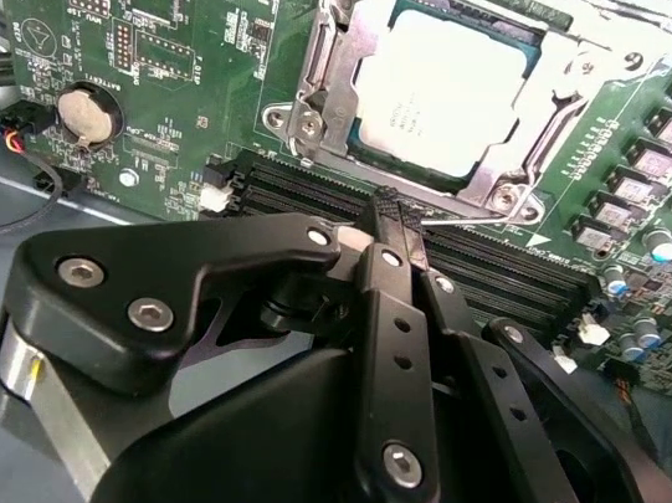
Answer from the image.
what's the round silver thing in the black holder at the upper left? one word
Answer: Battery
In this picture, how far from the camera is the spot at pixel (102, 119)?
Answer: Estimated at 17.7 centimetres.
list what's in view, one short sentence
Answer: A black robot gripper in front of a green circuit board with a CPU in its socket, a coin battery, black memory slots and some wires.
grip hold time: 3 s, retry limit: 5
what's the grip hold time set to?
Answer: 3 s
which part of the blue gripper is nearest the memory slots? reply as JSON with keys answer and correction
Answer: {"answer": "the fingertips", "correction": "the gripper is black, not blue"}
